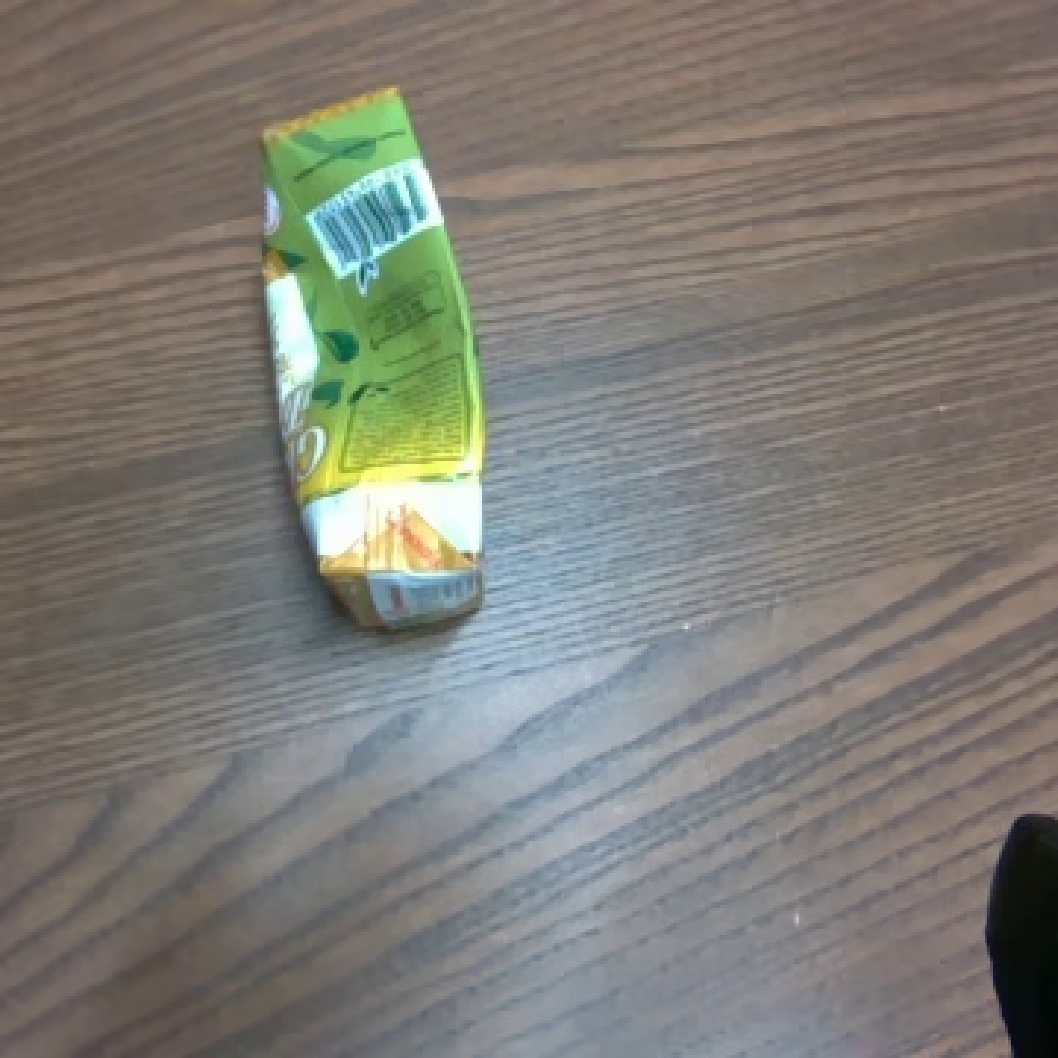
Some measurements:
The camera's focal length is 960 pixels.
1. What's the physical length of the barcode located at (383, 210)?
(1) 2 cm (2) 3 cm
2
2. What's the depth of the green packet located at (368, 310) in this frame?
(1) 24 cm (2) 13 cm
1
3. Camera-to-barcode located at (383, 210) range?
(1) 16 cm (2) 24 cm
2
